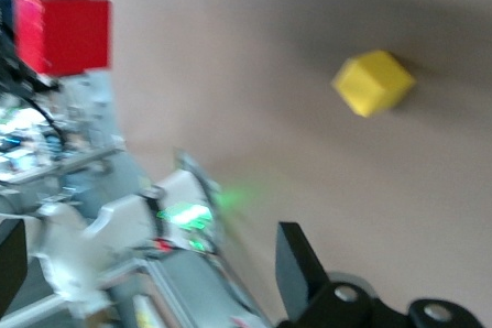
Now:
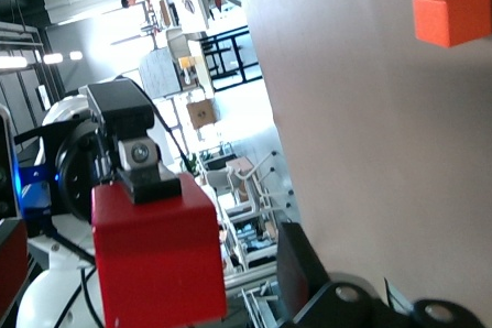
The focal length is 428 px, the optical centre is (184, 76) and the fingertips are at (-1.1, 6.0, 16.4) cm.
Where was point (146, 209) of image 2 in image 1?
out of view
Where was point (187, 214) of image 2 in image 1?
[93, 3]
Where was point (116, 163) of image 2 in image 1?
out of view
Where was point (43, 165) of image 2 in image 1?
out of view
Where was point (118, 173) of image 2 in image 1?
out of view
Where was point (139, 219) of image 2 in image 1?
[67, 2]
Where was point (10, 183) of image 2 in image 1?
out of view
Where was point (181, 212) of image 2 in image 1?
[89, 2]
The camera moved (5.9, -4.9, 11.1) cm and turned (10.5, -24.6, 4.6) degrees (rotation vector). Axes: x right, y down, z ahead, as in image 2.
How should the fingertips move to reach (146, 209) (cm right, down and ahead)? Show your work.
Match in image 1: out of view, so can't triangulate
Depth by eye ≈ 16.8 cm
Right of the camera = (x - centre x) × depth / focal length = (146 - 184) × 16.8 / 428 = -1.5 cm
Down from the camera = (y - centre y) × depth / focal length = (209 - 76) × 16.8 / 428 = 5.2 cm
Offset = (right, down, depth) - fingertips = (-1.5, 5.2, 16.8) - (-1.1, 6.0, 16.4) = (-0.4, -0.8, 0.4) cm
Between the fingers? maybe
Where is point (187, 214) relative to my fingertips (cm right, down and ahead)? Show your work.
Match in image 1: (93, 3)
Lens distortion: small
With the camera's turn undone = (93, 3) rotated by (-10.5, 24.6, -4.6) degrees = (278, 83)
Disparity in y = 83 - 214 = -131 px
Pixels from centre = 83 - 76 = 7 px
Depth = (focal length × move down - pixels from centre × move ahead) / disparity = (428 × (-4.9) - 7 × 11.1) / (-131) = (-2097.2 - 77.7) / (-131) = -2174.9 / (-131) = 16.6 cm
Right of the camera = (x - centre x) × depth / focal length = (187 - 184) × 16.6 / 428 = 0.1 cm
Down from the camera = (y - centre y) × depth / focal length = (214 - 76) × 16.6 / 428 = 5.4 cm
Offset = (right, down, depth) - fingertips = (0.1, 5.4, 16.6) - (-1.1, 6.0, 16.4) = (1.2, -0.6, 0.2) cm
Between the fingers? yes
